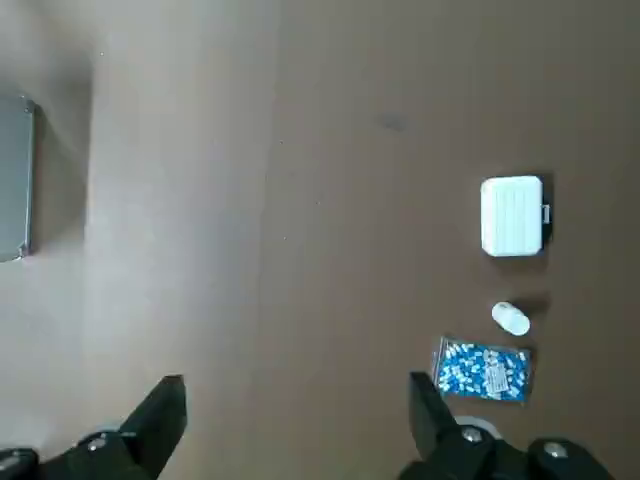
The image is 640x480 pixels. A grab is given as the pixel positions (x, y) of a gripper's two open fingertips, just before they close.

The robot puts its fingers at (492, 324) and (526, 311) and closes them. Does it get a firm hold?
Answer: Yes

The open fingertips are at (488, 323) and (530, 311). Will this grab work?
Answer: Yes

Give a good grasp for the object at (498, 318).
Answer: [[497, 331], [522, 303]]

